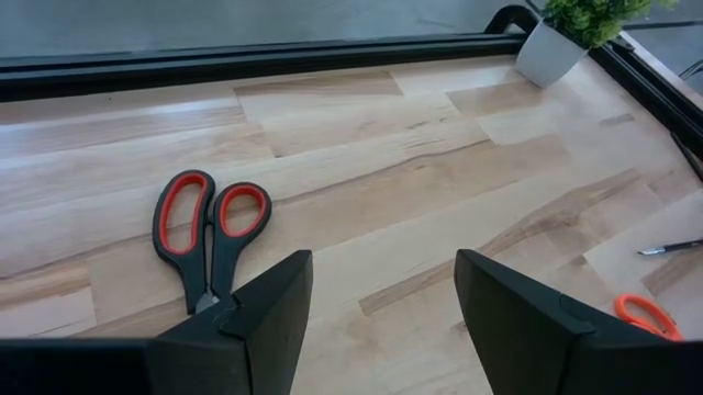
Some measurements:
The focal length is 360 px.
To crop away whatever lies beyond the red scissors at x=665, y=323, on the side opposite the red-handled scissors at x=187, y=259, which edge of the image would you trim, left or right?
right
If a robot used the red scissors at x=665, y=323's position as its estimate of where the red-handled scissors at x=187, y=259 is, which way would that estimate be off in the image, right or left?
right
